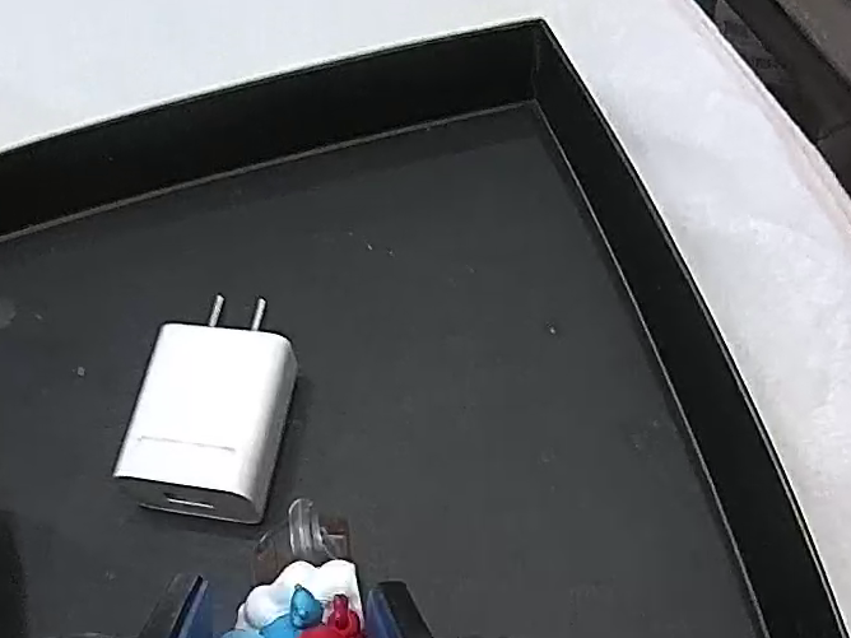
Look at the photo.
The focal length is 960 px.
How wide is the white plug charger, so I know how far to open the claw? 3.6 cm.
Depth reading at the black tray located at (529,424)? 22.6 cm.
